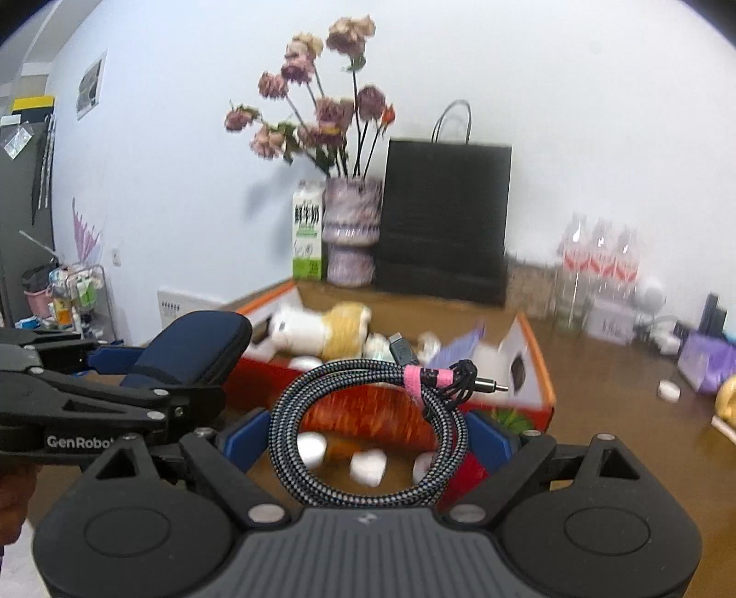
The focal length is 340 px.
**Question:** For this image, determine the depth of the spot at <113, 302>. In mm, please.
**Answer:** 1430 mm

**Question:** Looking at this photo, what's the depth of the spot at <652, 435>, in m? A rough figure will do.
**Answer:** 0.28 m

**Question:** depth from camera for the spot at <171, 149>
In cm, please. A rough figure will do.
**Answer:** 96 cm

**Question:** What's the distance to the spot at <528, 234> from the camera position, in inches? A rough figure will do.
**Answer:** 26 in

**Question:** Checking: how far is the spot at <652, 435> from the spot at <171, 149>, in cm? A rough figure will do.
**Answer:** 147 cm

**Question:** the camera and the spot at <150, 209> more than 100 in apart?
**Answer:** no

